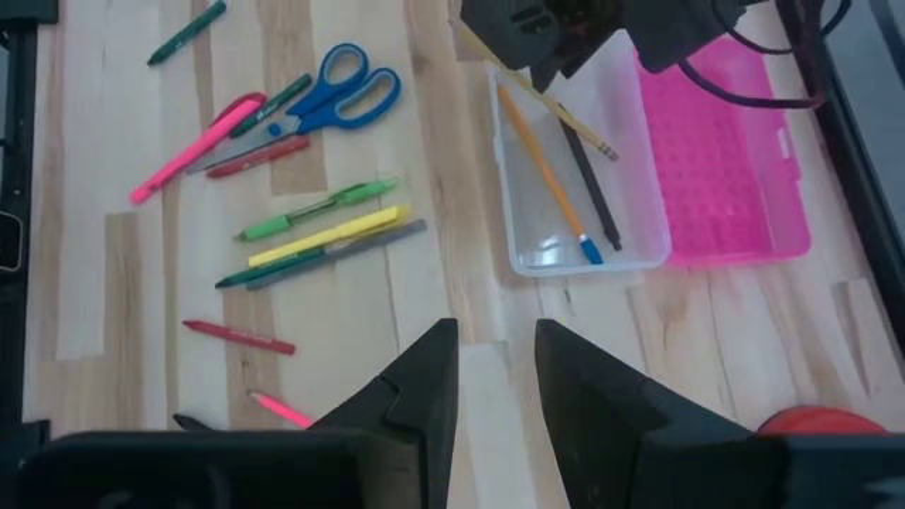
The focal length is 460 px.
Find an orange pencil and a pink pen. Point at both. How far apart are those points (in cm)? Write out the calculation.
Orange pencil: pixel (516, 119), depth ~ 41.8 cm
Pink pen: pixel (218, 132), depth ~ 38.4 cm
Gap across the image ~ 25.6 cm
Depth gap = 41.8 - 38.4 = 3.4 cm
Distance = sqrt(gap across the image**2 + depth gap**2) = sqrt(25.6**2 + 3.4**2) = 25.8 cm
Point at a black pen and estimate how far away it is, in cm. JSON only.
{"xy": [611, 231], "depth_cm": 39.9}
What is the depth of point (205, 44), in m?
0.410
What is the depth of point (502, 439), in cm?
36.0
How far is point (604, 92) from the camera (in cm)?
43.7
